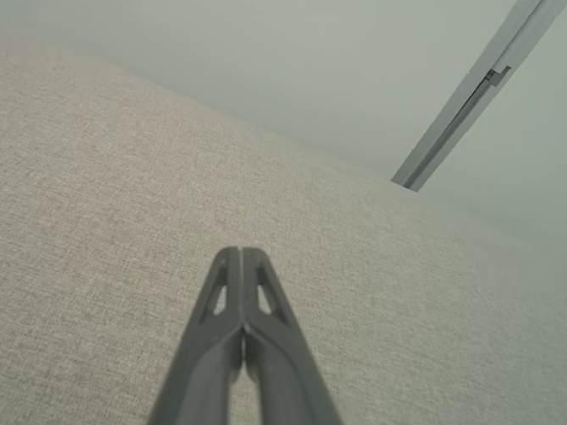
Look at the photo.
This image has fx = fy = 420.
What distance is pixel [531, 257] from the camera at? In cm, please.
47 centimeters.
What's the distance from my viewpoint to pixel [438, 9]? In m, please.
0.62 meters.
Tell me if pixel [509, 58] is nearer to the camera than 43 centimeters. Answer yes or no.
No.
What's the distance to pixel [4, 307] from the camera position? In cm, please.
17 centimeters.
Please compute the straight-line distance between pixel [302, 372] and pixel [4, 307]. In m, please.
0.16 meters.
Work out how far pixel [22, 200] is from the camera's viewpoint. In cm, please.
21 centimeters.
